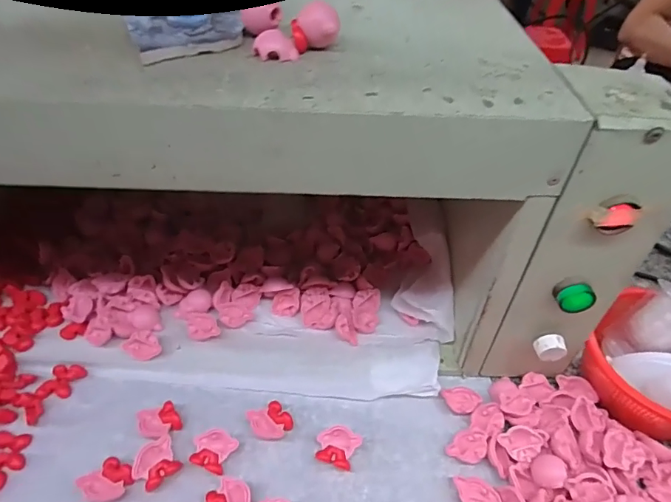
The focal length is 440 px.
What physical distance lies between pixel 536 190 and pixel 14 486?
472 mm

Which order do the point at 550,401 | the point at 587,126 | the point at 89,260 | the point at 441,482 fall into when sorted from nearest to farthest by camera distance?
1. the point at 587,126
2. the point at 441,482
3. the point at 550,401
4. the point at 89,260

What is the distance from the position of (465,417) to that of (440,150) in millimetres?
273

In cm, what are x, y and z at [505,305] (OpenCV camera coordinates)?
(14.5, 4.7, 37.9)

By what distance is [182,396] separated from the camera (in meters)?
0.431

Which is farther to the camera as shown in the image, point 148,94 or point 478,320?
point 478,320

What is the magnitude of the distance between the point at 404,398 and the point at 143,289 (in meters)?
0.297

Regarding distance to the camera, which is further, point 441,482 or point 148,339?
point 148,339

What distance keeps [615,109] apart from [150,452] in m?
0.431

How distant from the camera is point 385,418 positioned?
1.380 ft

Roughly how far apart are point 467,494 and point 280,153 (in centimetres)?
31.3

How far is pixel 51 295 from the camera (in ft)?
1.601

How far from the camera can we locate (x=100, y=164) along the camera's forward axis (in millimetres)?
286

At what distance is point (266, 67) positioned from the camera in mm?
293

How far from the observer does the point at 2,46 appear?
31.5cm

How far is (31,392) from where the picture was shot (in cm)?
42.2

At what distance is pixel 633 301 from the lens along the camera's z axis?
45.9cm

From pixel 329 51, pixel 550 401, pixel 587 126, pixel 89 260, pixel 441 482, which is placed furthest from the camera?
pixel 89 260

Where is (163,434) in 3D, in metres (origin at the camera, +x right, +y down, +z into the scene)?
(-0.151, 0.161, 0.389)

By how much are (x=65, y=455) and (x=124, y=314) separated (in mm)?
136

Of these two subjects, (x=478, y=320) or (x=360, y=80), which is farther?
(x=478, y=320)

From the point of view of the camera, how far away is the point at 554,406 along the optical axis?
41.8 cm

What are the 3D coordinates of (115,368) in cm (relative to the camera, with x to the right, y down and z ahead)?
(-22.3, 11.9, 44.9)
